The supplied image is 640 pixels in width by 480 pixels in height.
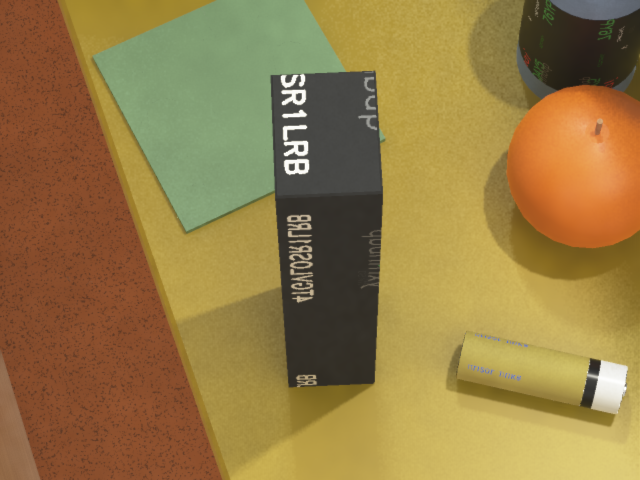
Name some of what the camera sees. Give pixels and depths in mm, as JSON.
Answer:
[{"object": "battery", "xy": [542, 372], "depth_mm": 846}, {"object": "tile", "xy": [213, 98], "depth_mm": 919}]

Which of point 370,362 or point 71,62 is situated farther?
point 71,62

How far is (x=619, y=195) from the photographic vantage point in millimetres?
840

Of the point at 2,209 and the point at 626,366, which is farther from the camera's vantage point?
the point at 2,209

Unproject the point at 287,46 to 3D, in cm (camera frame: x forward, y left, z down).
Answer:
(93.0, 1.5, -8.9)

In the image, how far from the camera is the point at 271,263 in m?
0.89

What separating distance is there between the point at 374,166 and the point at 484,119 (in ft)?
0.77

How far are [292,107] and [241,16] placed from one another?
0.797 feet

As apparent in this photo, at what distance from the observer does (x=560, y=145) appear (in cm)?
84.1

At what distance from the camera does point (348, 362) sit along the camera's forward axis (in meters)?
0.84

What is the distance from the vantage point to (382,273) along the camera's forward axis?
2.908 ft

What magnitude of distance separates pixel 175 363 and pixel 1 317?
0.15 metres

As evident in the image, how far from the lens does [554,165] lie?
0.84 m

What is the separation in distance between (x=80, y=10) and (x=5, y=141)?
843mm

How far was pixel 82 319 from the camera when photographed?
1.70 meters

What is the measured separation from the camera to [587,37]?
857mm

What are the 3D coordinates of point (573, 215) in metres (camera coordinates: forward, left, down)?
(0.845, -0.106, -0.010)

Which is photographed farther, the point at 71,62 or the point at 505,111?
the point at 71,62
